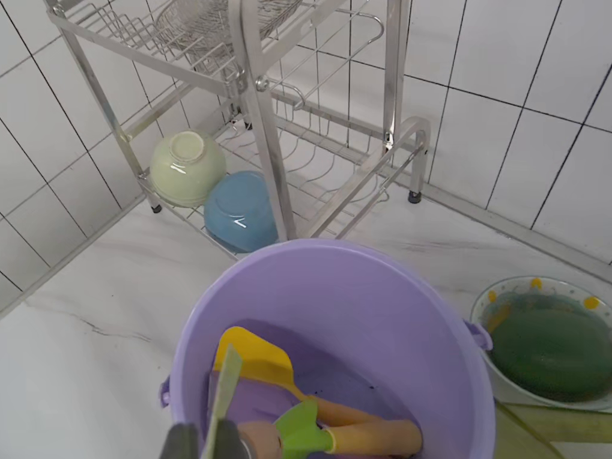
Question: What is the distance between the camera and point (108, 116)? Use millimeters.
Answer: around 493 millimeters

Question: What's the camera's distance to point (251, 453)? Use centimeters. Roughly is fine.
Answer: around 25 centimeters

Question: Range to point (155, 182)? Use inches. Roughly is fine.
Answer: around 22 inches

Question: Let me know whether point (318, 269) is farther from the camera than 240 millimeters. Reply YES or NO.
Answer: YES

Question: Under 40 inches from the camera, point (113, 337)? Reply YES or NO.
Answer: YES

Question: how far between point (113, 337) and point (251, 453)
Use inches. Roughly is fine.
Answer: around 14 inches

